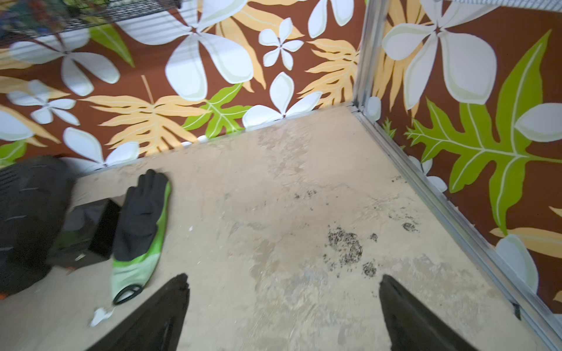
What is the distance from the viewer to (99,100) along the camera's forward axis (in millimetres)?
430

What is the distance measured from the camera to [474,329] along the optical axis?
235 millimetres

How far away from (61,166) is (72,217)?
193 mm

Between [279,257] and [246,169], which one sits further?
[246,169]

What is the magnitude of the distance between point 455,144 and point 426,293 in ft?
0.796

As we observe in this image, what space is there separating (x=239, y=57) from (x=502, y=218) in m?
0.543

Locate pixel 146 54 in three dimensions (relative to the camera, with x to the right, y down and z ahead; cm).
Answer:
(-26.5, -22.4, 39.4)

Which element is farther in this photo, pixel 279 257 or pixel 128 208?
pixel 128 208

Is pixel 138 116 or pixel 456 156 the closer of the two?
pixel 456 156

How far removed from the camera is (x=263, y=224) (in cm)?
35.3

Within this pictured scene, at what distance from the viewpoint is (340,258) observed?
0.302 metres

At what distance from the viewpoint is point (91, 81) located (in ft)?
1.323

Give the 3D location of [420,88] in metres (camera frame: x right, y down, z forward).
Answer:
(0.278, -0.158, 0.388)

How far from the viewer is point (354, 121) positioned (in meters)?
0.493

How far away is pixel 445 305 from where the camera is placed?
252mm

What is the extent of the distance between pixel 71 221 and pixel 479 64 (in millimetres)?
694

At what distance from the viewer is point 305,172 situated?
1.360 ft

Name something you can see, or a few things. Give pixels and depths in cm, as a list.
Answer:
- glove (143, 218): 36.7 cm
